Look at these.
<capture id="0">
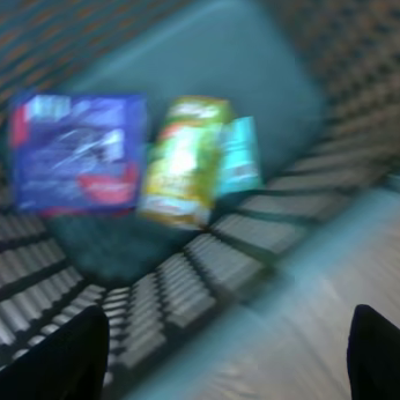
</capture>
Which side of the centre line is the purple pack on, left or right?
left

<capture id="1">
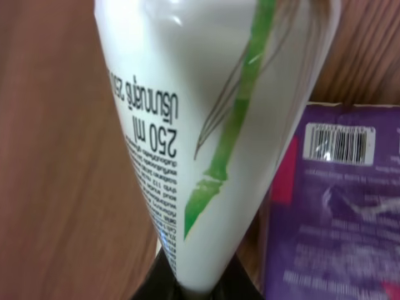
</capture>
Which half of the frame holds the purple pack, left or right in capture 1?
right

